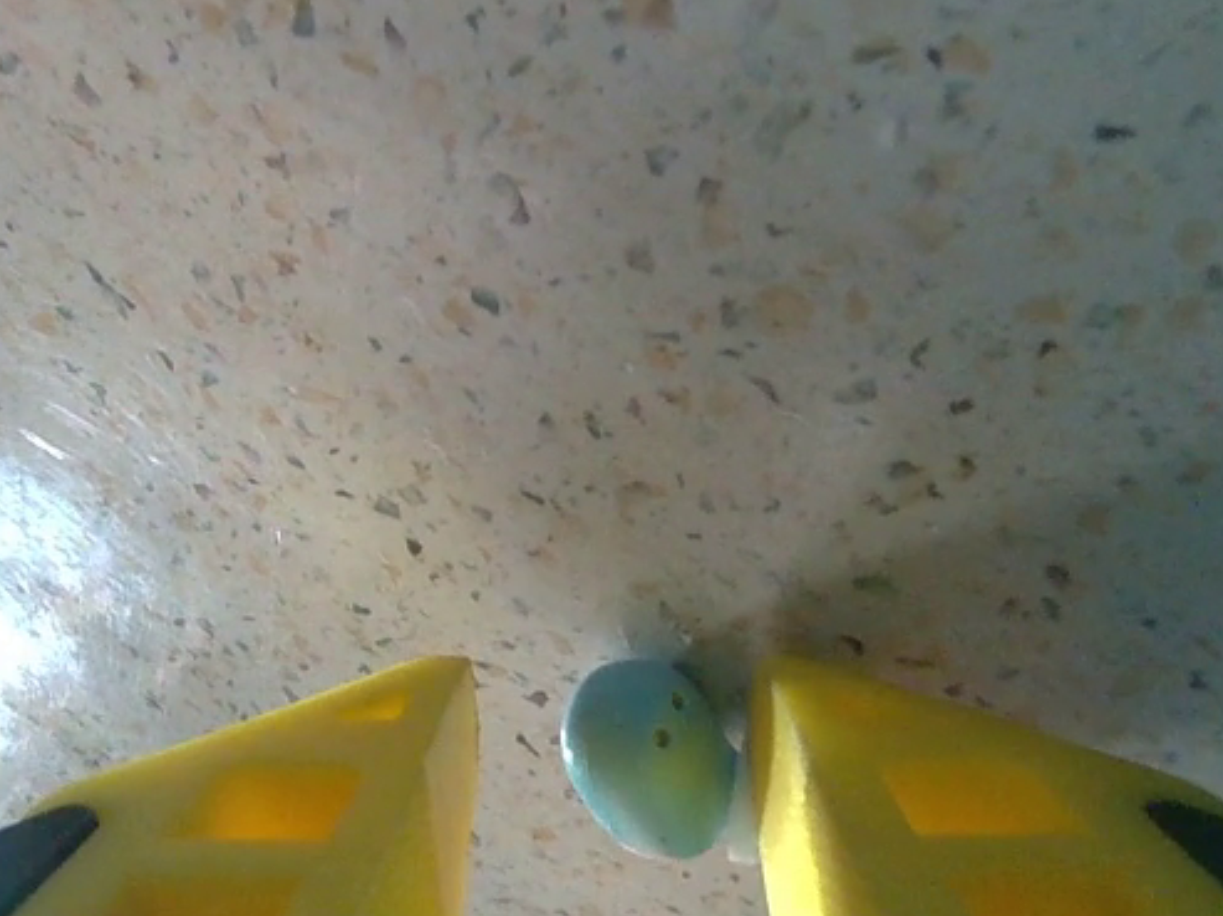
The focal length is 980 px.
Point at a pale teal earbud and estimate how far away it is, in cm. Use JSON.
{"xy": [651, 760], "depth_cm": 9.3}
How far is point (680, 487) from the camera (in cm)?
8.8
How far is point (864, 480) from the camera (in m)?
0.080
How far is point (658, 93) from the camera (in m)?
0.069
